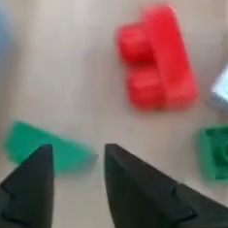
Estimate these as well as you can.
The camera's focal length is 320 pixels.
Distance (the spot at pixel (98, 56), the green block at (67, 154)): 7.2 cm
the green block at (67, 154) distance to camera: 20.1 cm
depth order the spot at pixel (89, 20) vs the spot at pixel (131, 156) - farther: the spot at pixel (89, 20)
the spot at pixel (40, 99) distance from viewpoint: 21.2 cm
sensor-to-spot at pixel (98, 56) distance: 22.2 cm
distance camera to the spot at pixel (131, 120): 21.2 cm
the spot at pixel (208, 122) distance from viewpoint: 21.5 cm
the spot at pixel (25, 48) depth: 22.1 cm
